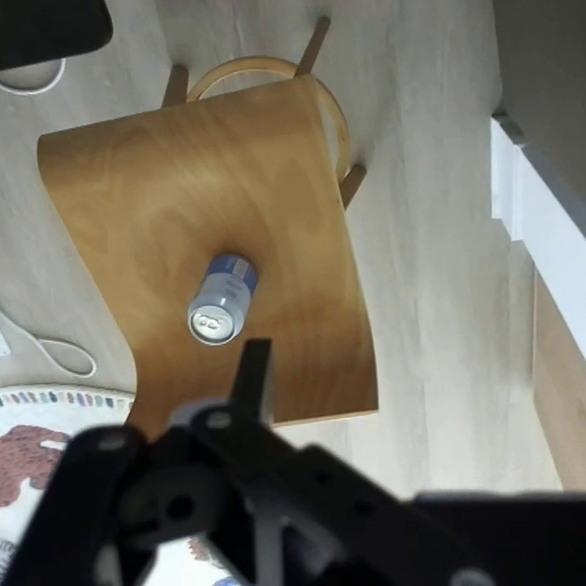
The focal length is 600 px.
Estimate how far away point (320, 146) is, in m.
0.711
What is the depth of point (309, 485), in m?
0.089
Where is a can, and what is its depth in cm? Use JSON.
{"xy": [218, 310], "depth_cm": 70.7}
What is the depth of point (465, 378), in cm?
171.8
